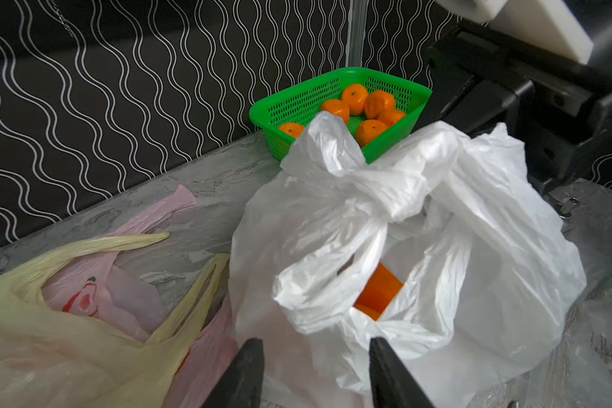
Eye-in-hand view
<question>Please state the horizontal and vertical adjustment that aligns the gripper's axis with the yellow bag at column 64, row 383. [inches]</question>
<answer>9.1 inches to the left, 5.8 inches down</answer>
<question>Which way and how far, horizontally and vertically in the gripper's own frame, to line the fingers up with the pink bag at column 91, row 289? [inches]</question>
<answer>11.9 inches to the left, 6.0 inches down</answer>
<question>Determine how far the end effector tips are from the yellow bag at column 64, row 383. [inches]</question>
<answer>roughly 11.3 inches</answer>
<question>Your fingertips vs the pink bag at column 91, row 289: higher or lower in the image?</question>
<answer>lower</answer>
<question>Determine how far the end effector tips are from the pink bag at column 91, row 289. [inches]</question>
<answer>roughly 15.4 inches</answer>
